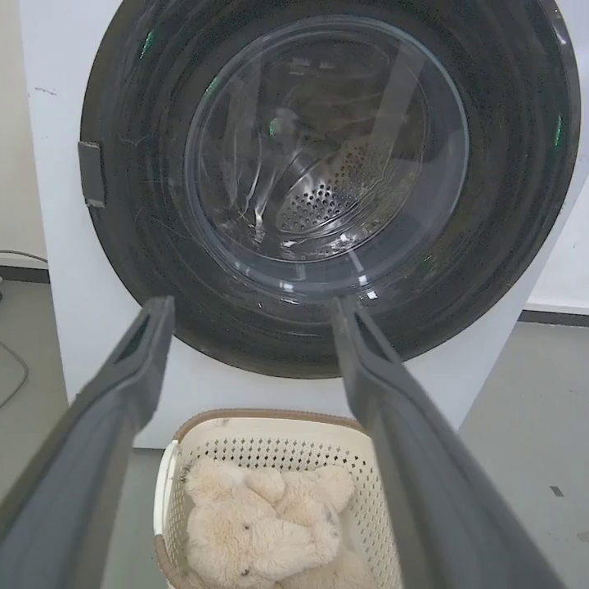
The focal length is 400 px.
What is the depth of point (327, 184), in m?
0.488
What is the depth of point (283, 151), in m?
0.463
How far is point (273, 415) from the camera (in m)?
0.574
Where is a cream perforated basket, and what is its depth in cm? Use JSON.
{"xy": [290, 440], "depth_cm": 58.1}
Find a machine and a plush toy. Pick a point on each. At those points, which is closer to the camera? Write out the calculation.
Machine: pixel (305, 152), depth ≈ 46.6 cm
Plush toy: pixel (250, 549), depth ≈ 41.7 cm
Compare the depths: 41.7 < 46.6
Answer: plush toy
